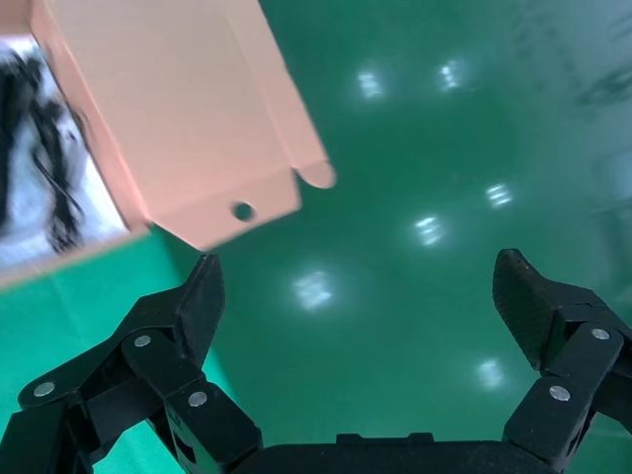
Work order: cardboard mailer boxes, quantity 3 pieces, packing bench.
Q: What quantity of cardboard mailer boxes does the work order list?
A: The work order lists 3 pieces.
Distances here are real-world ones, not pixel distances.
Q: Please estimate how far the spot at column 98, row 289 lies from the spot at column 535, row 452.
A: around 421 mm
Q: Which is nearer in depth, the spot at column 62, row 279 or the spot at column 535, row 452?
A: the spot at column 535, row 452
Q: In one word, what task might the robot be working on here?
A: Packing
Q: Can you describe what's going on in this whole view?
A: Two black gripper fingers reach in from the bottom over a shiny green surface that reflects several bright lights. At the upper left is an open cardboard box with dark cables or cords inside, and a brighter green patch lies below it.
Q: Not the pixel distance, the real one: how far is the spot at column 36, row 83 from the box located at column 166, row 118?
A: around 135 mm
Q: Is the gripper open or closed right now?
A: The gripper is open, with its two black fingers spread wide apart.
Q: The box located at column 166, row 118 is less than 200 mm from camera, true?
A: nope
